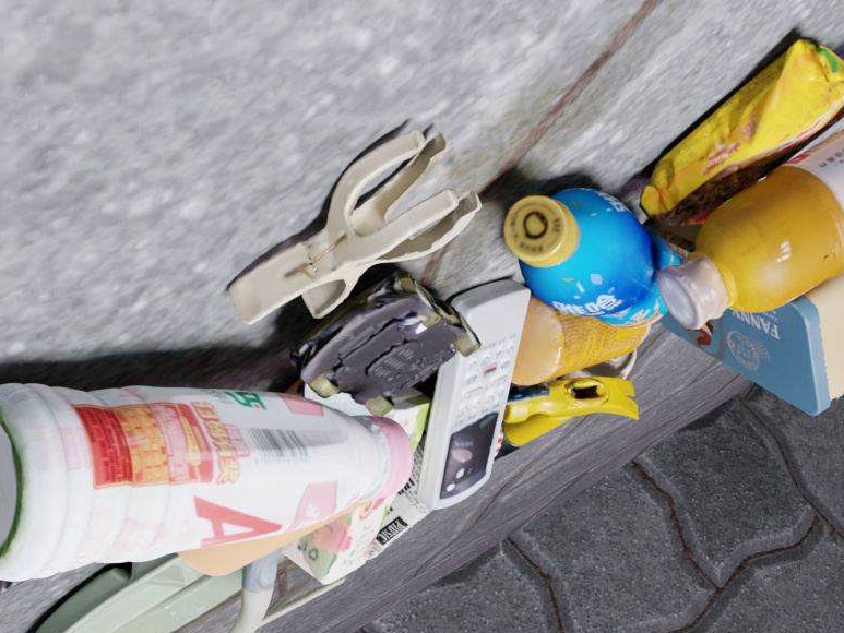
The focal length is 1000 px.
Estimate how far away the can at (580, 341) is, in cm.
68.0
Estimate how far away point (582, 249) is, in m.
0.506
